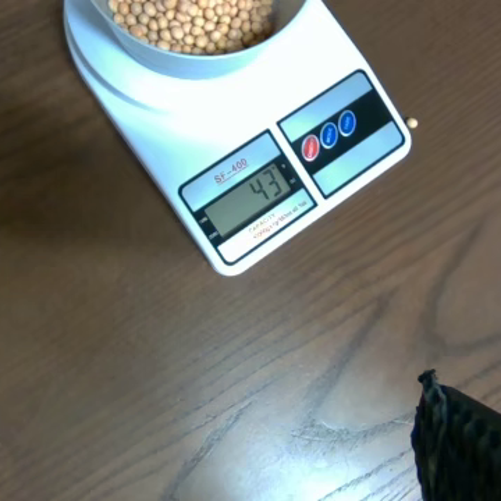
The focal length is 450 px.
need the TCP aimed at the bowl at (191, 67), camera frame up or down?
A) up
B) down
A
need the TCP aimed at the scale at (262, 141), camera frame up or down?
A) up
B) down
A
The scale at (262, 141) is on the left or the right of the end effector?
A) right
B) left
A
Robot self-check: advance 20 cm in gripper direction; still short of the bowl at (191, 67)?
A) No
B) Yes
A
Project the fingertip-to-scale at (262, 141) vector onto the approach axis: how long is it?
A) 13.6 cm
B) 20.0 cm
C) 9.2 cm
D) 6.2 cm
B
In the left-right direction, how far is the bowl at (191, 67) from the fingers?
0.7 cm left
